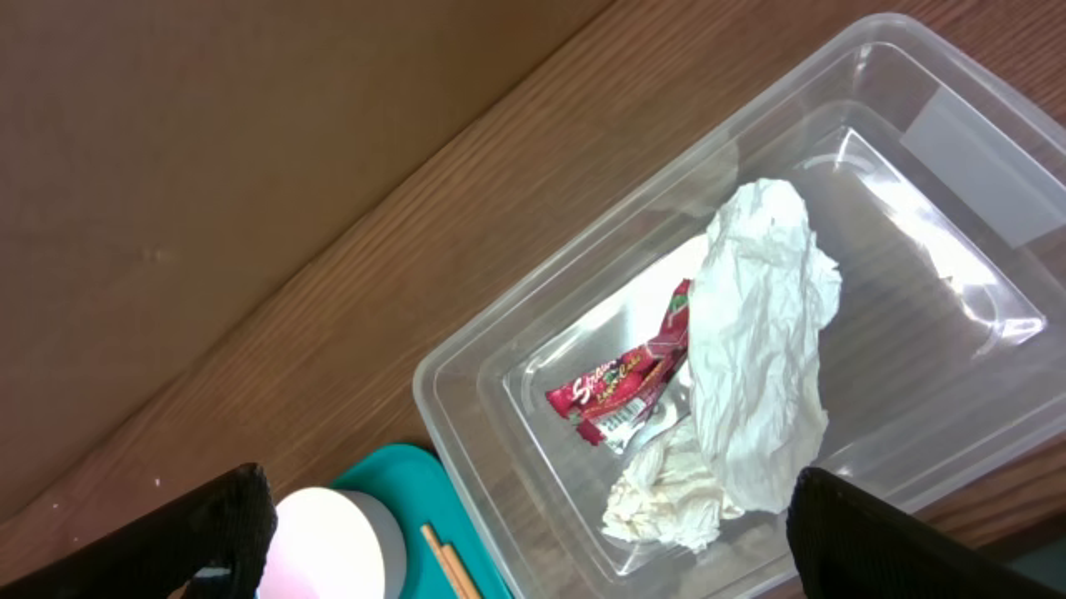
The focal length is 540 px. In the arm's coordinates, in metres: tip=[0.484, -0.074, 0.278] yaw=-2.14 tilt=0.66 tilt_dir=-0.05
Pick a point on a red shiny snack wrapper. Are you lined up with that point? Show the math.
Red shiny snack wrapper: pixel (605, 400)
Spot straight below the gripper: (682, 404)
Offset right in the picture ≈ -0.042 m
Offset up in the picture ≈ 0.004 m
Picture right, in the arm's axes = (cos(yaw), sin(yaw)) = (cos(-2.14), sin(-2.14)) = (-0.539, -0.842)
Picture up, in the arm's axes = (-sin(yaw), cos(yaw)) = (0.842, -0.539)
Move = offset right * picture right + offset up * picture up = -0.042 * (-0.539, -0.842) + 0.004 * (0.842, -0.539) = (0.026, 0.033) m
New position = tip + move = (0.484, -0.074) + (0.026, 0.033) = (0.510, -0.041) m
Length of the move = sqrt(0.026^2 + 0.033^2) = 0.042 m
Lined up (within 0.02 m)? 0.042 >= 0.02, so no
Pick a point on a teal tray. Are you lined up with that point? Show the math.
Teal tray: pixel (402, 476)
Spot straight below the gripper: (682, 404)
Offset right in the picture ≈ -0.217 m
Offset up in the picture ≈ -0.063 m
Picture right, in the arm's axes = (cos(yaw), sin(yaw)) = (cos(-2.14), sin(-2.14)) = (-0.539, -0.842)
Picture up, in the arm's axes = (-sin(yaw), cos(yaw)) = (0.842, -0.539)
Move = offset right * picture right + offset up * picture up = -0.217 * (-0.539, -0.842) + (-0.063) * (0.842, -0.539) = (0.064, 0.217) m
New position = tip + move = (0.484, -0.074) + (0.064, 0.217) = (0.548, 0.143) m
Length of the move = sqrt(0.064^2 + 0.217^2) = 0.226 m
Lined up (within 0.02 m)? 0.226 >= 0.02, so no
